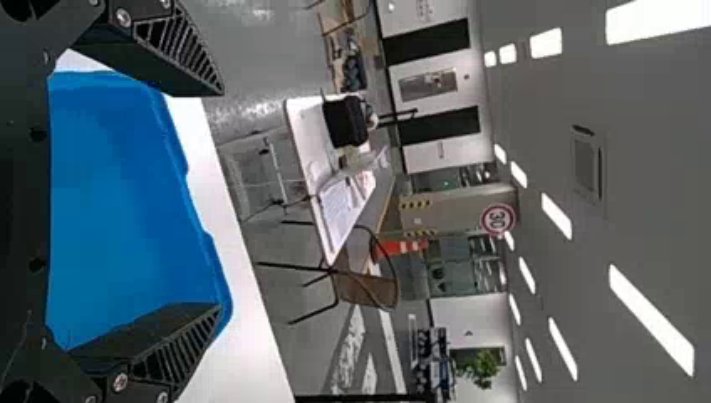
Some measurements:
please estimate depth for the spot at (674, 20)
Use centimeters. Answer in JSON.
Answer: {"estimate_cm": 224.1}
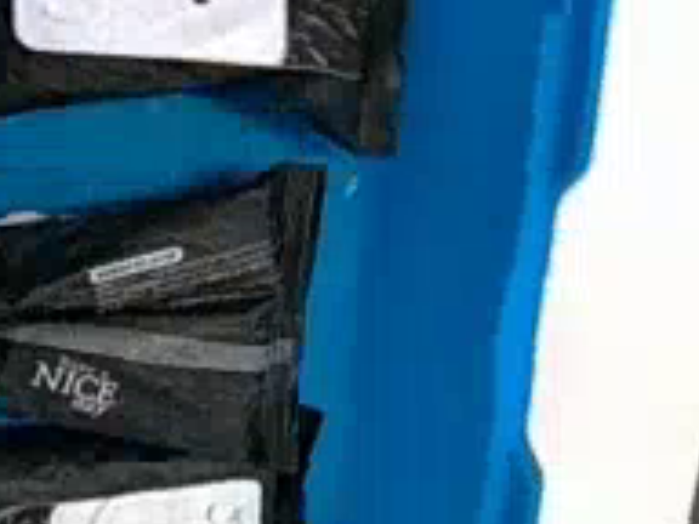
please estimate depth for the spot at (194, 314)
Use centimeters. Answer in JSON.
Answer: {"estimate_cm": 21.1}
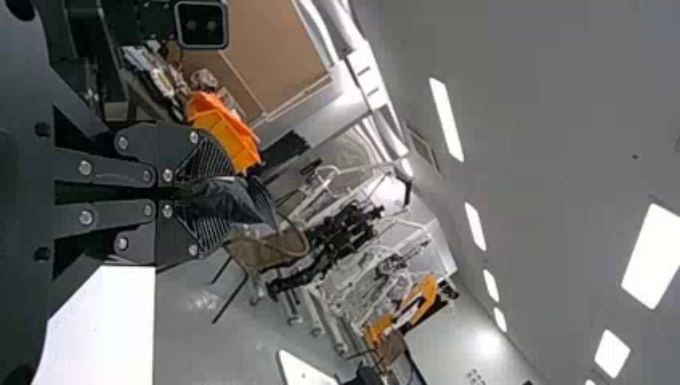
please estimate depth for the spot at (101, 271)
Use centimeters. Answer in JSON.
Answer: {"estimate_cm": 50.9}
